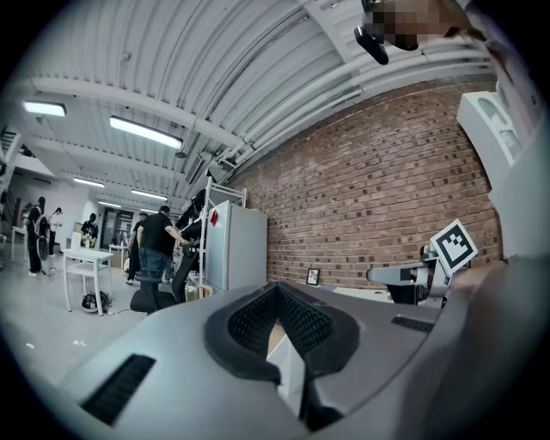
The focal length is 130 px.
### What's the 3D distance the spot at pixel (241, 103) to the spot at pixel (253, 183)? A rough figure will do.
Roughly 118 cm.

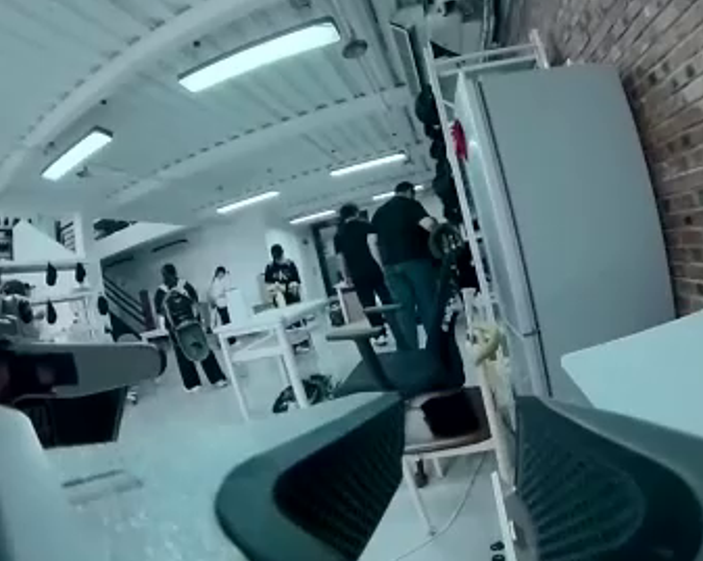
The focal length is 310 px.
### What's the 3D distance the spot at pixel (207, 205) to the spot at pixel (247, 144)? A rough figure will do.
Roughly 117 cm.

